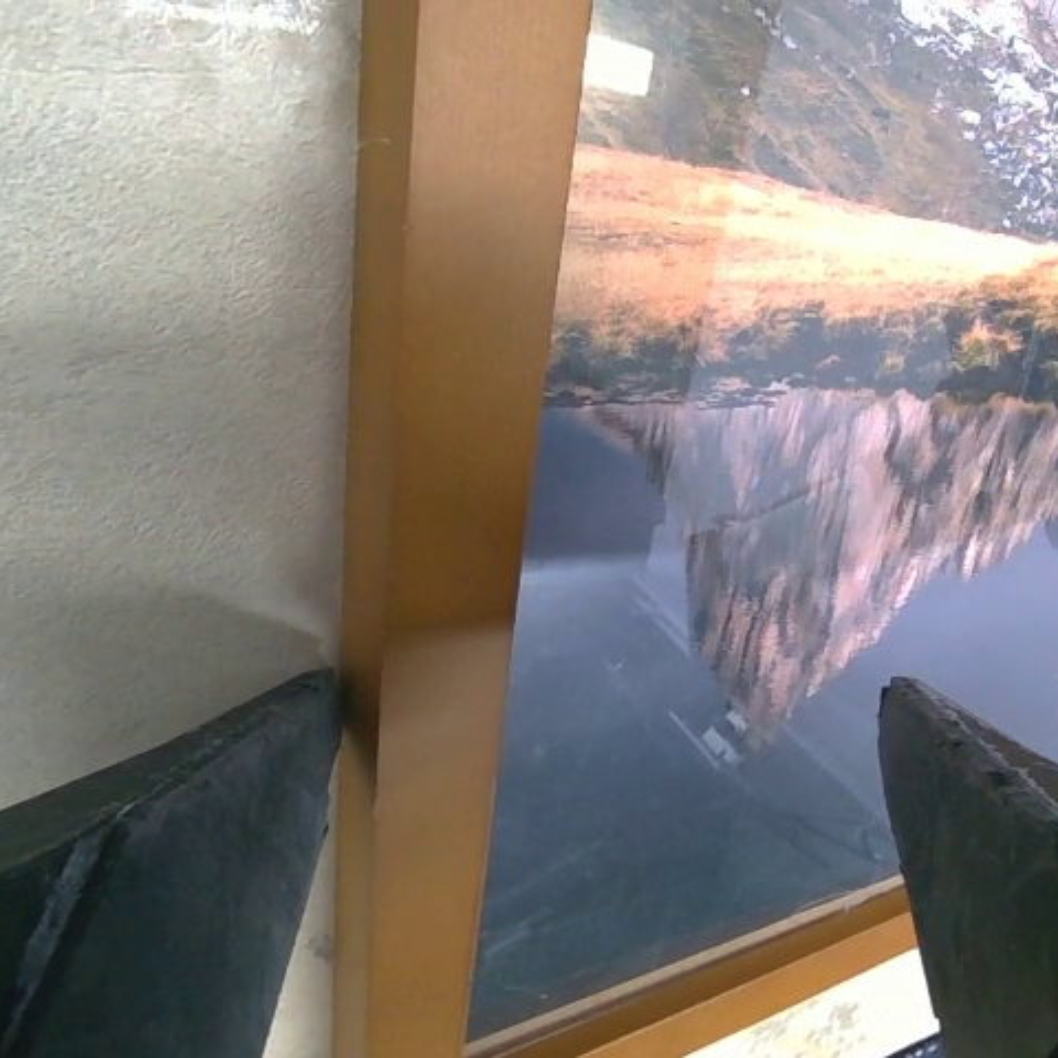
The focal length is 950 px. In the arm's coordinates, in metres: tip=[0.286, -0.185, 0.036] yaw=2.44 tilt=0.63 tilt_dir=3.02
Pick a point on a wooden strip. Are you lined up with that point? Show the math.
Wooden strip: at (468, 60)
Going straight down, the gripper lands at: (559, 636)
Offset right in the picture ≈ -0.012 m
Offset up in the picture ≈ 0.088 m
Picture right, in the arm's axes = (cos(yaw), sin(yaw)) = (cos(2.44), sin(2.44)) = (-0.764, 0.645)
Picture up, in the arm's axes = (-sin(yaw), cos(yaw)) = (-0.645, -0.764)
Move = offset right × picture right + offset up × picture up = -0.012 × (-0.764, 0.645) + 0.088 × (-0.645, -0.764) = (-0.048, -0.075) m
Goal = tip + move = (0.286, -0.185) + (-0.048, -0.075) = (0.238, -0.260) m
Length of the move = √((-0.048)² + (-0.075)²) = 0.089 m
Lined up (within 0.02 m)? 0.089 ≥ 0.02, so no
